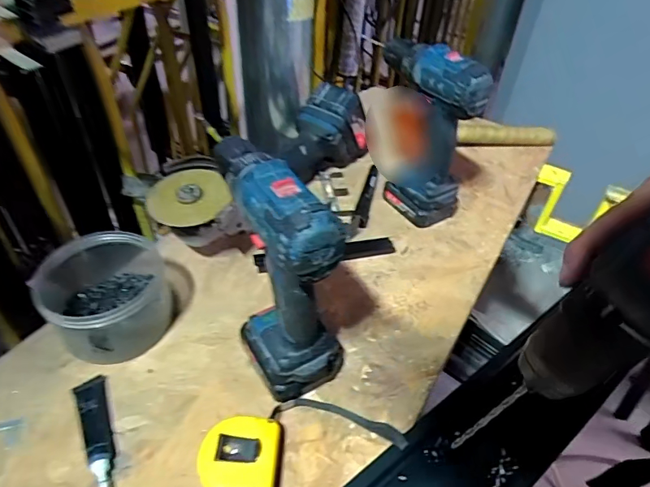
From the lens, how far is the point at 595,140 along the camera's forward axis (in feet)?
4.93

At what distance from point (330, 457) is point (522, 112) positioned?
1.33 m

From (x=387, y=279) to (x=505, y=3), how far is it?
176.4 centimetres

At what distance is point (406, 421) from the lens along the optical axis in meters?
0.42

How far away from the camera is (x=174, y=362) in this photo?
458 mm

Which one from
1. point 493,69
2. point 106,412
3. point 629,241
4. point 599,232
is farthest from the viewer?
point 493,69

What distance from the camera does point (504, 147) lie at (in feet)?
2.56

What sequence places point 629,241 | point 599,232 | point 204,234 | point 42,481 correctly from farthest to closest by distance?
point 204,234 → point 42,481 → point 599,232 → point 629,241

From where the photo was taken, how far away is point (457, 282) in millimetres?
553

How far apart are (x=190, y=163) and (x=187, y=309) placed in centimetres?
17.5

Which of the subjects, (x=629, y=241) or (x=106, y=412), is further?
(x=106, y=412)

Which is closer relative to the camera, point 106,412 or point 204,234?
point 106,412

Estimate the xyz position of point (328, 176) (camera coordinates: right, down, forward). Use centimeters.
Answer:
(0.6, -10.2, 69.2)

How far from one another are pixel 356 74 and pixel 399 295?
0.81 meters

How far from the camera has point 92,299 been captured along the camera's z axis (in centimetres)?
49.2

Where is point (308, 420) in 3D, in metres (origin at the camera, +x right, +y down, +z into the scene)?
(-0.015, 0.163, 0.418)

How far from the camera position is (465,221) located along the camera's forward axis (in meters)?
0.64

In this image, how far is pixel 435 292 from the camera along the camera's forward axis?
21.22 inches

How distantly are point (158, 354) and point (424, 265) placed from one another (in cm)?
32.5

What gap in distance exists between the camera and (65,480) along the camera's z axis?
0.37 m

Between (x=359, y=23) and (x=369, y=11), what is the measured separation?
0.129 ft

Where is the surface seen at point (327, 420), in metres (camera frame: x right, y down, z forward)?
(0.003, 0.162, 0.417)

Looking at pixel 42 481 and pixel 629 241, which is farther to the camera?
pixel 42 481
